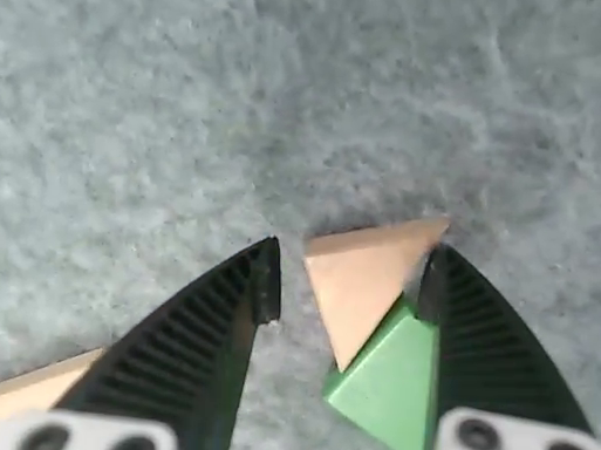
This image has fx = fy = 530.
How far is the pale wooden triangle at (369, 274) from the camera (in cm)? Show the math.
Real span ≈ 2.4 cm
Opposite edges: (318, 237), (397, 295)
Apparent span = √((397 − 318)² + (295 − 237)²) = 98 px
Distance = focal length × real span / apparent span = 530 × 2.4 / 98 = 13.0 cm
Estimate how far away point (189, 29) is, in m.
0.130
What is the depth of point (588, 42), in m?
0.114
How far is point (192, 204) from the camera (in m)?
0.140
